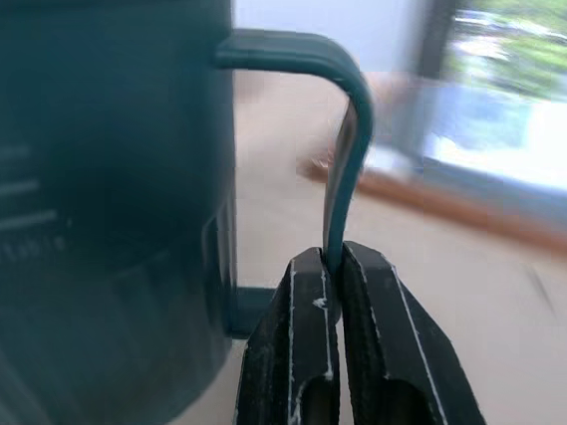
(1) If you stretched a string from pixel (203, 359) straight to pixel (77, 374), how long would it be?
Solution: 3.1 centimeters
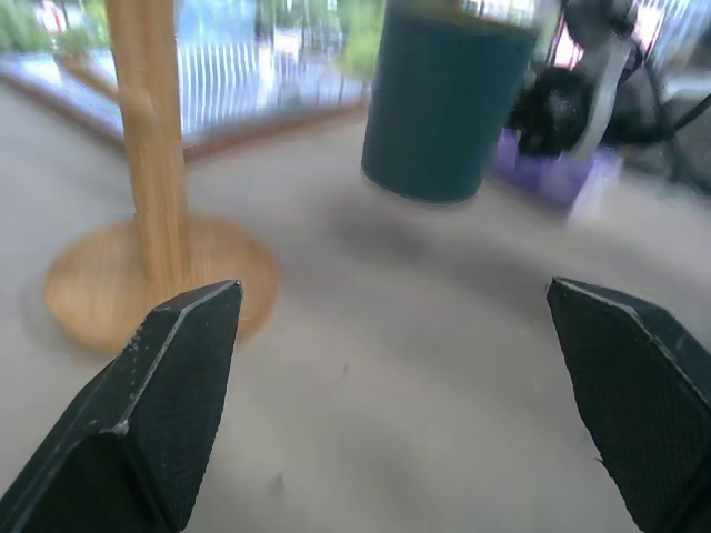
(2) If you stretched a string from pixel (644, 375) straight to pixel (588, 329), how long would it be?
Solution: 1.6 centimeters
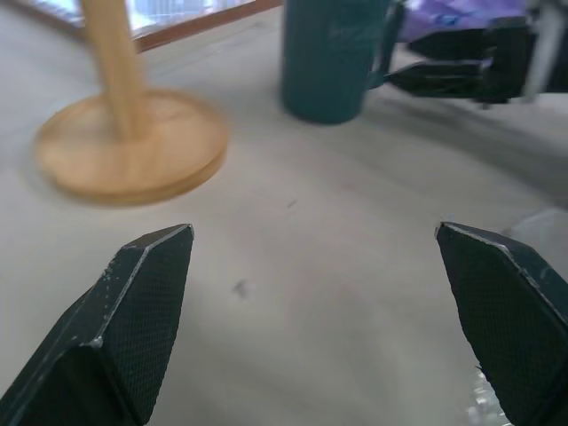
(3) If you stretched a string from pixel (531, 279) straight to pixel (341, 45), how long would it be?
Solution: 20.4 centimeters
